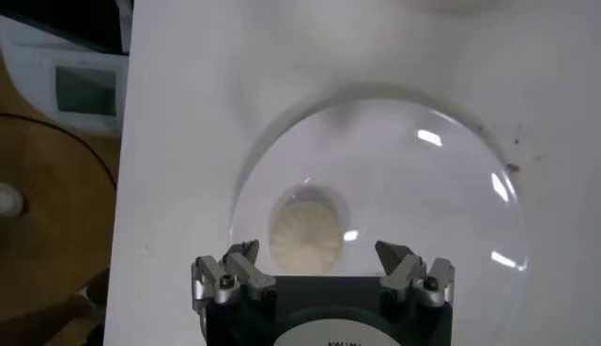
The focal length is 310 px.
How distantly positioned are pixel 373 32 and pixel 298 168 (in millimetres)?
173

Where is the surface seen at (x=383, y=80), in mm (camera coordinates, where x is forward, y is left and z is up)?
(344, -88, 106)

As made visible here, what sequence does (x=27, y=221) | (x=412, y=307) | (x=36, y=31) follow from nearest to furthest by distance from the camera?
(x=412, y=307), (x=36, y=31), (x=27, y=221)

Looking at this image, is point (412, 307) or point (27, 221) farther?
point (27, 221)

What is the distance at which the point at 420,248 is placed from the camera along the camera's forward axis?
1.126ft

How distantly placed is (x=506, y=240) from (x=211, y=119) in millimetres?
349

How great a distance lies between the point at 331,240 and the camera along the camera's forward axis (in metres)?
0.304

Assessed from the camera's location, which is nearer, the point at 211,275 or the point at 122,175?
the point at 211,275

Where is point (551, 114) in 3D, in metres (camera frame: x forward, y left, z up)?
(0.344, -0.276, 0.069)

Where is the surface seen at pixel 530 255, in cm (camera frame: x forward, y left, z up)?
(34.6, -25.3, -8.8)

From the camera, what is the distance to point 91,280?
1065 millimetres

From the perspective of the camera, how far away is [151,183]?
1.135 feet

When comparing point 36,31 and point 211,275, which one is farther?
point 36,31

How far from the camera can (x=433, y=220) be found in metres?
0.343

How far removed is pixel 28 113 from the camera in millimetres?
1013

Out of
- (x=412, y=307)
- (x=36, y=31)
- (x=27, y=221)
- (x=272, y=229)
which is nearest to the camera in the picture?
(x=412, y=307)

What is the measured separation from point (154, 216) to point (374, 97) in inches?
10.95

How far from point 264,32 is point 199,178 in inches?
6.95

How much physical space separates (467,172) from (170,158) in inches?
12.83

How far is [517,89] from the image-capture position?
1.127 ft

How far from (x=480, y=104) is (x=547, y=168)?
0.342 feet

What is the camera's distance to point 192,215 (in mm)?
346

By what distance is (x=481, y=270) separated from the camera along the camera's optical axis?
341 millimetres
